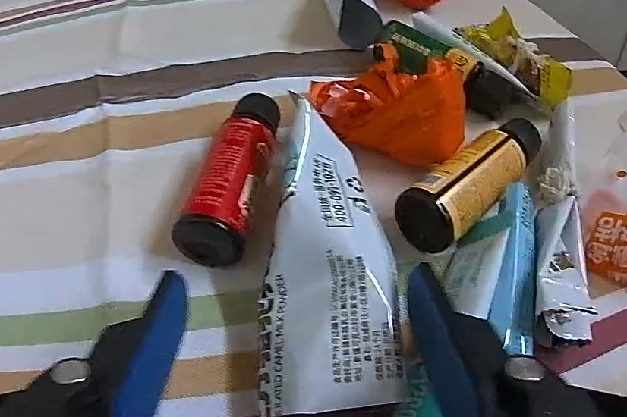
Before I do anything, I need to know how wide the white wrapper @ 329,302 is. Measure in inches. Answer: 1.3 inches
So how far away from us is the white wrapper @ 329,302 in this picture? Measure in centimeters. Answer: 11.2 centimeters
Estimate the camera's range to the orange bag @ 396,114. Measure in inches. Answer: 6.6 inches
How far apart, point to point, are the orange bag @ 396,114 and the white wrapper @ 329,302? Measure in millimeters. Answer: 82 millimeters
